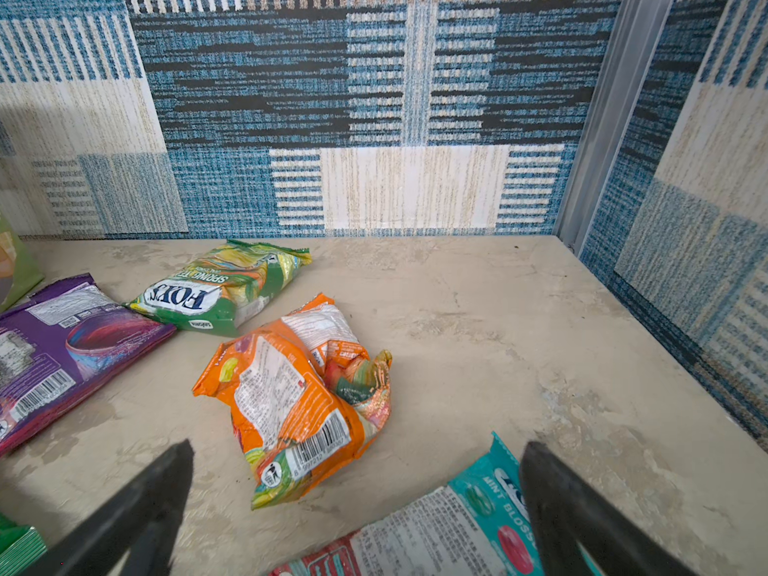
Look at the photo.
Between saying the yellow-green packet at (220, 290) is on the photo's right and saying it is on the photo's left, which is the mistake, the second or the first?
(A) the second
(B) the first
B
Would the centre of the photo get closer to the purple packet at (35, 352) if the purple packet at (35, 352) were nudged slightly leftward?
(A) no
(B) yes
A
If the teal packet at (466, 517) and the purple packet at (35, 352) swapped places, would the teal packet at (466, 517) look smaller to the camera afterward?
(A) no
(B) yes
B
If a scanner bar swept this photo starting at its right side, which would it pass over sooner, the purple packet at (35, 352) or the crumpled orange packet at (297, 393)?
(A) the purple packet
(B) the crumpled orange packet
B
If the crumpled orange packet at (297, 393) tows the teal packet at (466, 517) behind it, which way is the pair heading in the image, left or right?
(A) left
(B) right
A
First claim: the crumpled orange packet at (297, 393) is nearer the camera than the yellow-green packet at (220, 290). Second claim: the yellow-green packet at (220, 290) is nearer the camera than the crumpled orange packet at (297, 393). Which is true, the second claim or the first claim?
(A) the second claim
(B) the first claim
B
